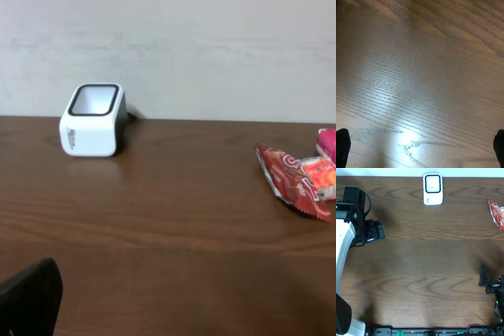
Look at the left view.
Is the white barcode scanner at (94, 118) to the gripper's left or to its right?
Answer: left
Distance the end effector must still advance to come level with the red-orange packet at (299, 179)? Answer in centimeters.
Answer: 25.6 cm
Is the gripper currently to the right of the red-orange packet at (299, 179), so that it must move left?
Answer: no
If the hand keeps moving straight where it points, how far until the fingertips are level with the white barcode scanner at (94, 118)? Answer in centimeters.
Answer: 37.2 cm
